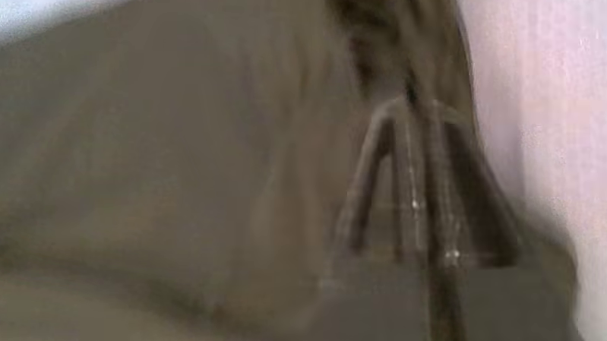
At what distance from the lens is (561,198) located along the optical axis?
0.230m

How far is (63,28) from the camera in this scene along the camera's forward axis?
37.8cm

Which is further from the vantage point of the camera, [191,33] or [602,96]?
[191,33]

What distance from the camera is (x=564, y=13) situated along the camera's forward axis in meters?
0.219

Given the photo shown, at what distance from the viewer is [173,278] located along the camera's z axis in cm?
33.2

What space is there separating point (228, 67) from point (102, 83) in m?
0.103

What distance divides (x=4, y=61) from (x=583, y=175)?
1.373 ft

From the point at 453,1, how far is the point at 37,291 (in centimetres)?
33.3

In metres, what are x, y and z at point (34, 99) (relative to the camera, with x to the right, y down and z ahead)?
(-0.195, -0.054, 0.386)

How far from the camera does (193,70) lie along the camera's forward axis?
319 millimetres

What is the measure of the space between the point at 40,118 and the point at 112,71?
7.3cm

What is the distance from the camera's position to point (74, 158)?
36.5cm

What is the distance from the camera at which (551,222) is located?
233 millimetres

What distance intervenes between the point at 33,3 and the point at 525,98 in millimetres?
369

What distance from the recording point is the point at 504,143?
0.795 feet

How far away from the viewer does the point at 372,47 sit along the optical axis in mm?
252

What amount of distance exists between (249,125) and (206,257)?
0.287 feet

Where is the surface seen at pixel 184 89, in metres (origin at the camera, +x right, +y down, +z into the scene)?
(-0.074, -0.052, 0.323)

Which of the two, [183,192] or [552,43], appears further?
[183,192]

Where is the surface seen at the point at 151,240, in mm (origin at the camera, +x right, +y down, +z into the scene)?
(-97, 45, 340)

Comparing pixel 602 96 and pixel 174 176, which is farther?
pixel 174 176
